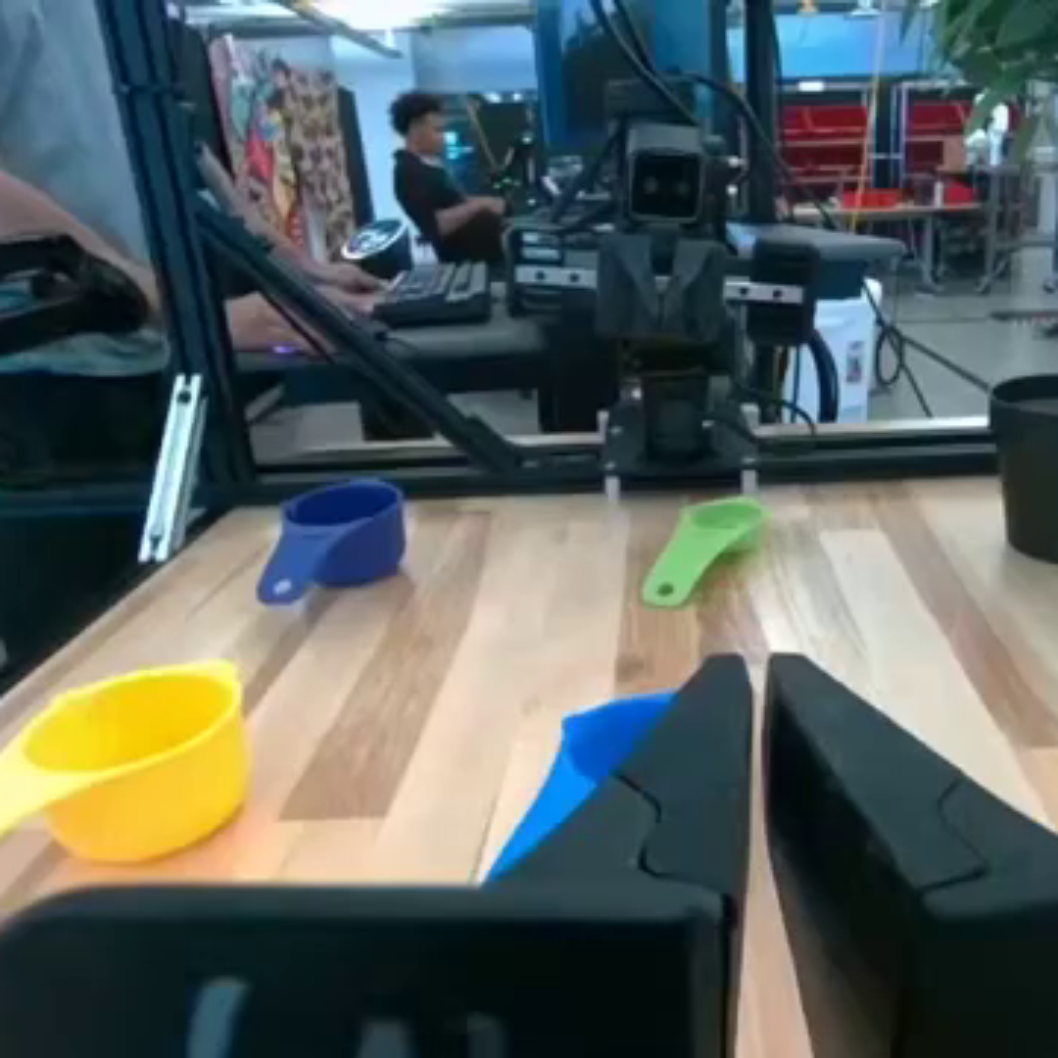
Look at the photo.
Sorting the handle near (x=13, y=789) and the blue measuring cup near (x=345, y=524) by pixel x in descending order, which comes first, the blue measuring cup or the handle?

the blue measuring cup

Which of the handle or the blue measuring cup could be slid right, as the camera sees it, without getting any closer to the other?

the blue measuring cup

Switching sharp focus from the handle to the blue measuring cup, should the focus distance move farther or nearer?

farther

